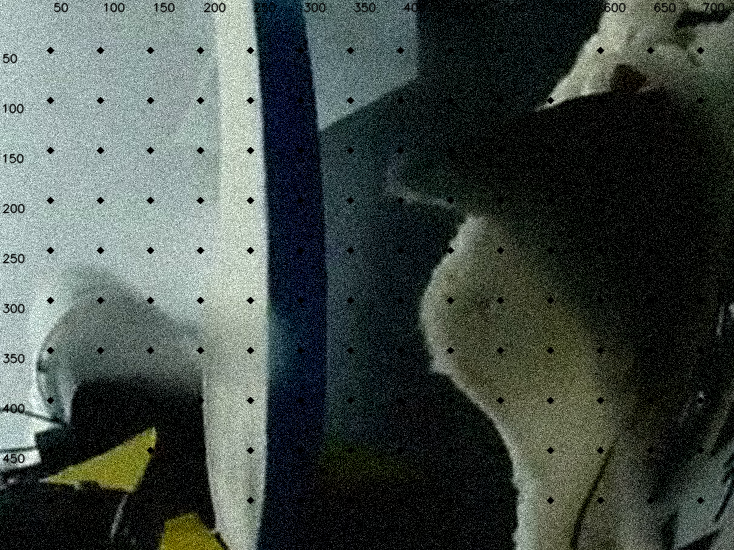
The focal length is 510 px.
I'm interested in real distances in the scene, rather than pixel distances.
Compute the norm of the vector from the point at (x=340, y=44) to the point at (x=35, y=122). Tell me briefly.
approx 1.321 m
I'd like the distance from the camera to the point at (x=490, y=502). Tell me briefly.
0.251 m.
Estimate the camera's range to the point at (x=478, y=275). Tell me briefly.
About 0.144 m.
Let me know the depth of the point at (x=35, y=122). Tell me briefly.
I'd estimate 1.212 m.
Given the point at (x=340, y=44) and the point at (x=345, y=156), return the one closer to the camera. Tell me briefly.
The point at (x=340, y=44).
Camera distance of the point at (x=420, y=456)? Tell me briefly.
The camera is 0.320 m from the point at (x=420, y=456).
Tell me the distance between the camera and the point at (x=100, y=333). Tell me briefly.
Maybe 0.240 m.
